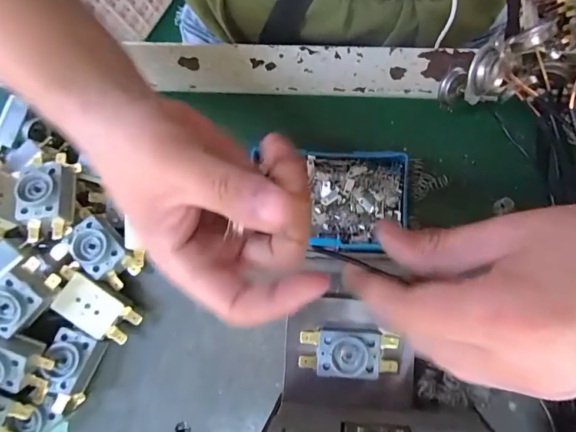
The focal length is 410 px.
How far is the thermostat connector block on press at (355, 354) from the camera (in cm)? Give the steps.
Edge pixels: (298, 357), (400, 362)
Physical size ≈ 6.3 cm
Size in pixels = √((400 - 298)² + (362 - 357)²) = 102 px
Distance = focal length · physical size / size in pixels = 410 · 6.3 / 102 = 25.3 cm
